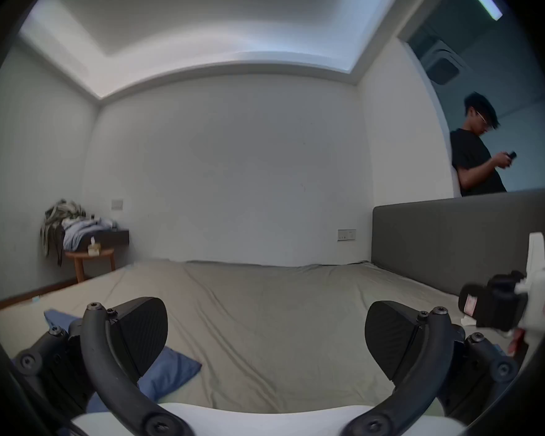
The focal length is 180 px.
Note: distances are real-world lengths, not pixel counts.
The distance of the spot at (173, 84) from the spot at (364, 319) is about 247.8 centimetres.
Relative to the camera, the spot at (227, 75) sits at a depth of 138.7 centimetres.
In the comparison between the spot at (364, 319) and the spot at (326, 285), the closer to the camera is the spot at (364, 319).
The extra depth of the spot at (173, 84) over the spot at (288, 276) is 20.9 centimetres.
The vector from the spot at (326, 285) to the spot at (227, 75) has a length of 207.7 centimetres.
